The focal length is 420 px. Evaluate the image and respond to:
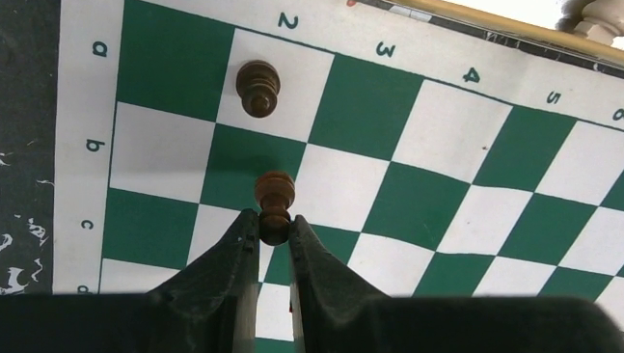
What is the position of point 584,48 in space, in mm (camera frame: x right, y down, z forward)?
(67, -31, 107)

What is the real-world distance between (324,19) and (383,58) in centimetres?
2.7

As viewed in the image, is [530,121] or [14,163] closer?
[14,163]

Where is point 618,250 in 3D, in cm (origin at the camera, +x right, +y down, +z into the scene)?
(15.6, 3.8, 22.4)

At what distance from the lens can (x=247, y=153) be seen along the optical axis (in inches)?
6.50

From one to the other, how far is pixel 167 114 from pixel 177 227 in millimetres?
51

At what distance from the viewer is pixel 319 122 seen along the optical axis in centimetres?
16.4

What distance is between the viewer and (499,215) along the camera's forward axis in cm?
20.0

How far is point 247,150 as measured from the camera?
0.540 ft

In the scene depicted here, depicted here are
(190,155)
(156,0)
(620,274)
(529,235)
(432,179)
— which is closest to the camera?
(156,0)

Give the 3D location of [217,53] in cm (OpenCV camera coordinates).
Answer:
(-3.4, -4.4, 14.5)

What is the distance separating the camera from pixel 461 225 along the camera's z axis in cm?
19.9

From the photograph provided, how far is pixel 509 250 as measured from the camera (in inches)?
8.36

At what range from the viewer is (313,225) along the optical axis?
0.187 metres

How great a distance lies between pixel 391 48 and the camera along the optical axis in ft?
0.506

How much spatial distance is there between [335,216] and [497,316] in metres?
0.153

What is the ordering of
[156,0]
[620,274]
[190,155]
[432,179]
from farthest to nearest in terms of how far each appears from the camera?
[620,274]
[432,179]
[190,155]
[156,0]

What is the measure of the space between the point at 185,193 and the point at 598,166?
0.600 feet

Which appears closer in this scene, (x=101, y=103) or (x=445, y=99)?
(x=101, y=103)

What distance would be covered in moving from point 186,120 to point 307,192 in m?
0.058

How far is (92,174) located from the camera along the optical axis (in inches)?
6.25

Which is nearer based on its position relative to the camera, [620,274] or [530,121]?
[530,121]
